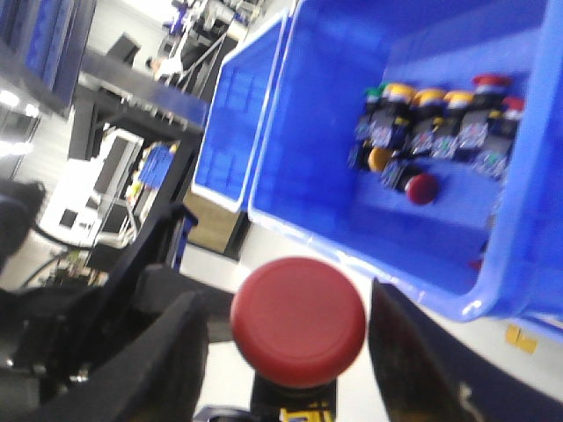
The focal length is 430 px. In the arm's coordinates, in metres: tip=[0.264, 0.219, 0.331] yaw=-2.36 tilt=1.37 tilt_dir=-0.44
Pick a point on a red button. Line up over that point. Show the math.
Red button: at (297, 316)
Going straight down, the gripper lands at: (287, 318)
Offset right in the image ≈ 0.008 m
Offset up in the image ≈ -0.004 m
Image right, in the arm's axes = (cos(yaw), sin(yaw)) = (cos(-2.36), sin(-2.36)) = (-0.710, -0.704)
Image up, in the arm's axes = (-sin(yaw), cos(yaw)) = (0.704, -0.710)
Move = offset right × image right + offset up × image up = 0.008 × (-0.710, -0.704) + (-0.004) × (0.704, -0.710) = (-0.008, -0.003) m
Goal = tip + move = (0.264, 0.219) + (-0.008, -0.003) = (0.256, 0.216) m
Distance to move = √((-0.008)² + (-0.003)²) = 0.009 m
Lined up to begin with (within 0.02 m)? 0.009 < 0.02, so yes
